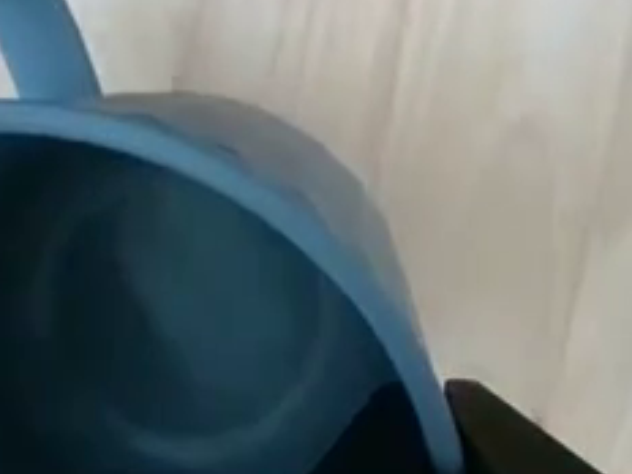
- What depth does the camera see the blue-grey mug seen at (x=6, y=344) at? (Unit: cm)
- 13.7 cm
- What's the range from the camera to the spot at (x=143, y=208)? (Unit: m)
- 0.139 m
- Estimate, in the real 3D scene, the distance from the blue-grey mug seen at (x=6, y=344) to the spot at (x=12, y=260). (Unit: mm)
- 14 mm
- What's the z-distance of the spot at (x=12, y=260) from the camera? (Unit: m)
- 0.136 m
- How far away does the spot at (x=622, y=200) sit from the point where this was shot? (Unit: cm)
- 18.7 cm
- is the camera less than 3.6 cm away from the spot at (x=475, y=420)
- No
